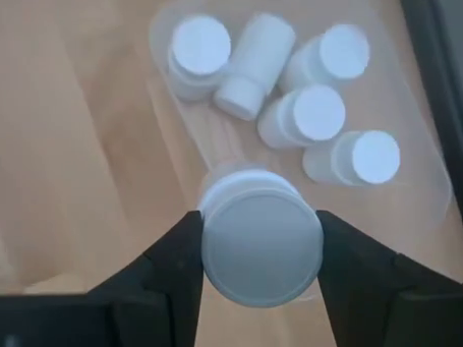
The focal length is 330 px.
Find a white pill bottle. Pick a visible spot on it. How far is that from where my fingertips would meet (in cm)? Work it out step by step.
Where the fingertips would meet: pixel (249, 231), depth ≈ 10.9 cm
White pill bottle: pixel (258, 236), depth ≈ 9.3 cm
Forward = object depth − fingertip depth = 9.3 − 10.9 = -1.6 cm
Right of the fingertips ≈ 0.1 cm
Down from the fingertips ≈ -0.1 cm
Total distance = √(forward² + right² + down²) = √((-1.6)² + 0.1² + (-0.1)²) = 1.6 cm
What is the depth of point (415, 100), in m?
0.308
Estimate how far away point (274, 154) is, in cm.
28.5
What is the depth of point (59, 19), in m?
0.253
